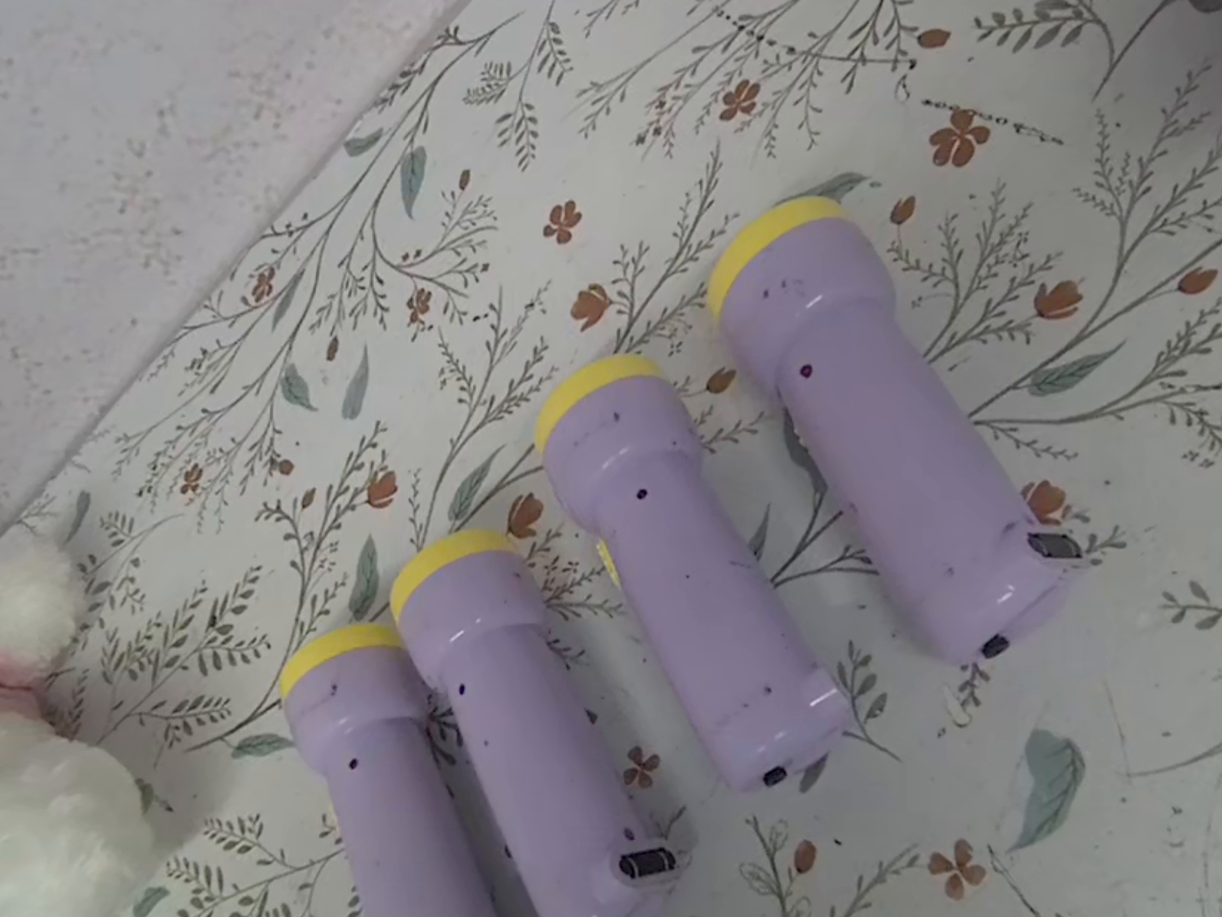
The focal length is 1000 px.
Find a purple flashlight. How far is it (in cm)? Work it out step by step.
Pixel: (596, 867)
Endpoints: (476, 770), (585, 713)
Span in the image = sqrt((585 - 476)**2 + (770 - 713)**2) = 123 px
Actual span ~ 3.5 cm
Depth = focal length * actual span / span in the image = 1000 * 3.5 / 123 = 28.5 cm
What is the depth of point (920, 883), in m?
0.247
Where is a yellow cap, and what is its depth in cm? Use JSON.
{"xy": [734, 255], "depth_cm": 27.4}
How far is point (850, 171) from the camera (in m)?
0.306
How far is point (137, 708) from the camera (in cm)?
44.6
